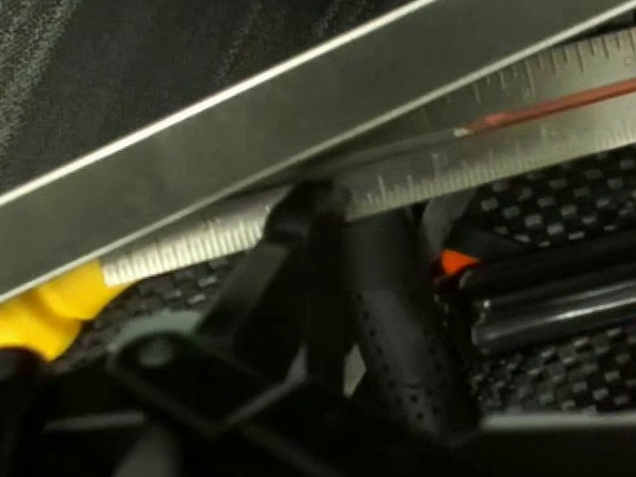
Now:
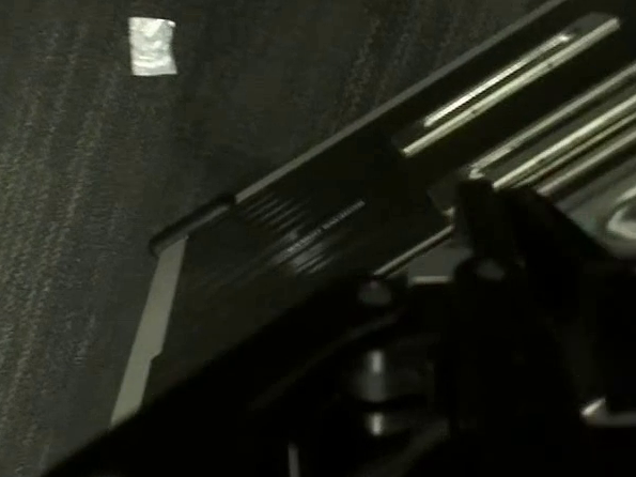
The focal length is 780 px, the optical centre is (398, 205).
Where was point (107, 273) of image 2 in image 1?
hidden
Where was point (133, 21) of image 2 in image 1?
hidden
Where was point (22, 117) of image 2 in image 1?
hidden
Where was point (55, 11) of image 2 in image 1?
hidden
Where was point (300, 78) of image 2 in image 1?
hidden
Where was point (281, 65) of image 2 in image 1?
hidden
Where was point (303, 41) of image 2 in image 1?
hidden
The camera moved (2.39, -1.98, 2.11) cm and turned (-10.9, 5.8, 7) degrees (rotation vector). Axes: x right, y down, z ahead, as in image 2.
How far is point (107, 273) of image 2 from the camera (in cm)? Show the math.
Same point in image 1: hidden, so can't triangulate
Depth by eye ≈ 94.6 cm
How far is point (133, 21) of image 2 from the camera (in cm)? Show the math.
Same point in image 1: hidden, so can't triangulate
Depth by eye ≈ 85.9 cm
